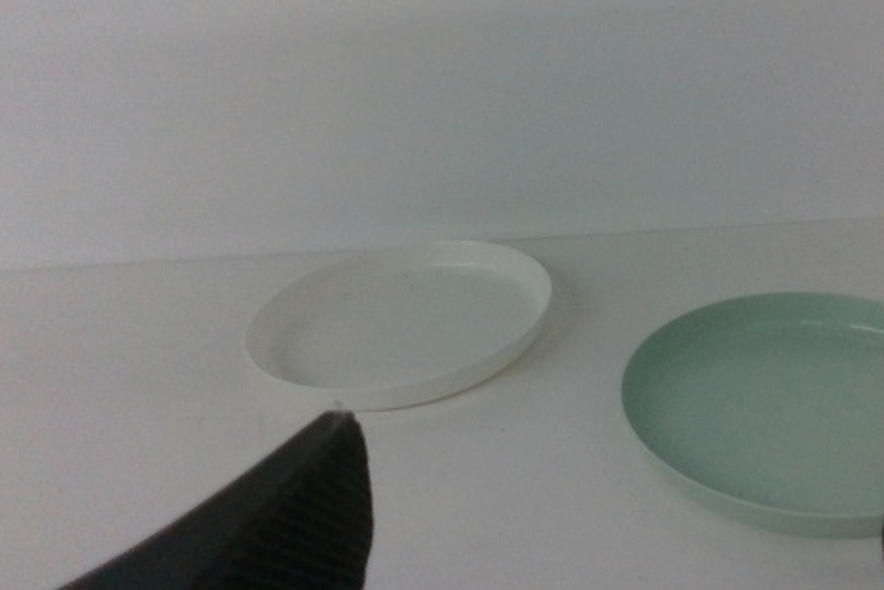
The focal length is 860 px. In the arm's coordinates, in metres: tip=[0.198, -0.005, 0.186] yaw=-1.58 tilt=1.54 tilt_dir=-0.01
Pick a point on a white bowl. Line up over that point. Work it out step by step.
White bowl: pixel (403, 321)
Spot straight below the gripper: below the image
Error right in the image ≈ -0.136 m
Error up in the image ≈ 0.392 m
Image right, in the arm's axes = (cos(yaw), sin(yaw)) = (cos(-1.58), sin(-1.58)) = (-0.009, -1.000)
Image up, in the arm's axes = (-sin(yaw), cos(yaw)) = (1.000, -0.009)
Move = error right · image right + error up · image up = -0.136 · (-0.009, -1.000) + 0.392 · (1.000, -0.009) = (0.393, 0.132) m
Target = tip + move = (0.198, -0.005) + (0.393, 0.132) = (0.591, 0.127) m
Length of the move = √(0.393² + 0.132²) = 0.415 m
Lined up before moving (within 0.02 m)? 0.415 ≥ 0.02, so no
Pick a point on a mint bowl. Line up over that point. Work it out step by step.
Mint bowl: pixel (820, 401)
Spot straight below the gripper: below the image
Error right in the image ≈ 0.098 m
Error up in the image ≈ 0.277 m
Image right, in the arm's axes = (cos(yaw), sin(yaw)) = (cos(-1.58), sin(-1.58)) = (-0.009, -1.000)
Image up, in the arm's axes = (-sin(yaw), cos(yaw)) = (1.000, -0.009)
Move = error right · image right + error up · image up = 0.098 · (-0.009, -1.000) + 0.277 · (1.000, -0.009) = (0.276, -0.100) m
Target = tip + move = (0.198, -0.005) + (0.276, -0.100) = (0.474, -0.105) m
Length of the move = √(0.276² + (-0.100)²) = 0.294 m
Lined up before moving (within 0.02 m)? 0.294 ≥ 0.02, so no
